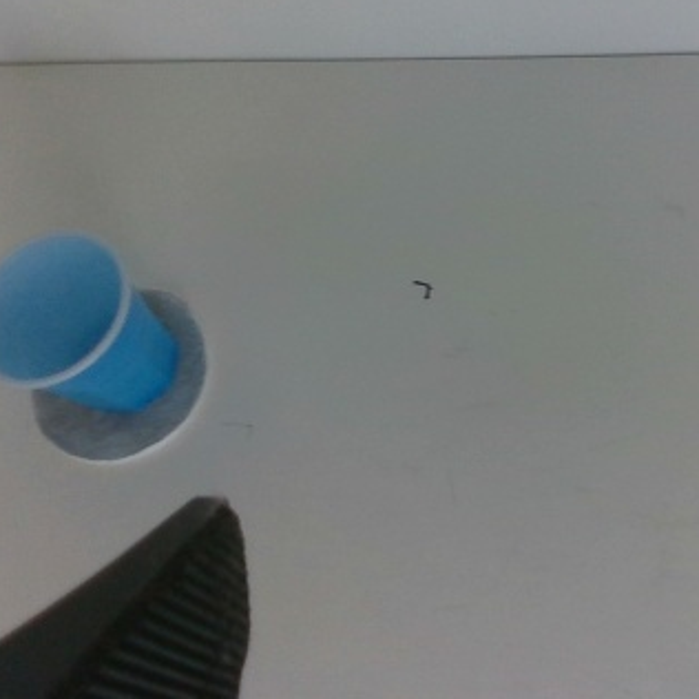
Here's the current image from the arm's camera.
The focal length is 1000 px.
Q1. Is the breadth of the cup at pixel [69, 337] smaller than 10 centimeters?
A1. Yep

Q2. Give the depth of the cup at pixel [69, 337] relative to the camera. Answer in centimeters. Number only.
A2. 43.6

